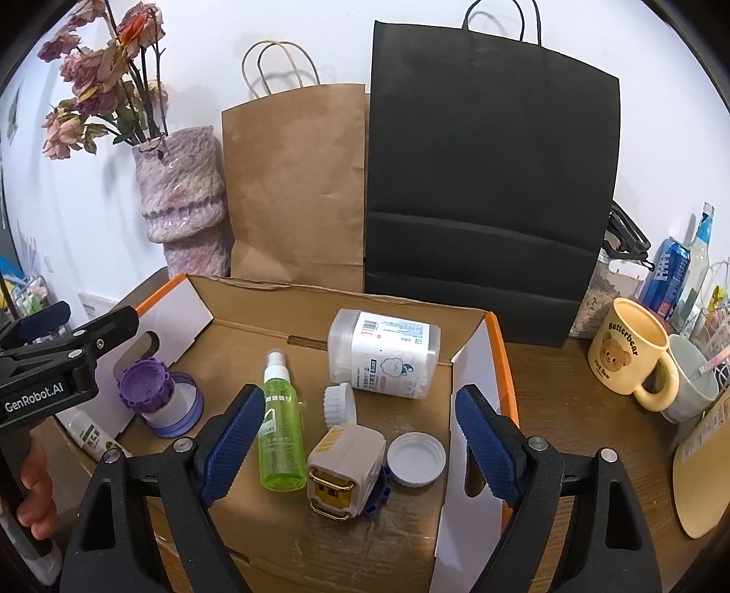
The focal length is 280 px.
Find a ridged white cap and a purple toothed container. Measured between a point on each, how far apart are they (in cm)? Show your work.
Ridged white cap: pixel (340, 403), depth ~ 18.1 cm
Purple toothed container: pixel (155, 392), depth ~ 16.9 cm
Gap across the image ~ 14.7 cm
Depth gap = 18.1 - 16.9 = 1.2 cm
Distance = sqrt(gap across the image**2 + depth gap**2) = sqrt(14.7**2 + 1.2**2) = 14.7 cm
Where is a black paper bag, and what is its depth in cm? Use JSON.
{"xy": [492, 182], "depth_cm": 21.1}
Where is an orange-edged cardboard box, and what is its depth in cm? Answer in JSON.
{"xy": [502, 365], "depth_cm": 16.8}
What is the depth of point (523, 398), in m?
0.22
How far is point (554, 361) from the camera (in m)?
0.26
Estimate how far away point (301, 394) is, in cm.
23.3
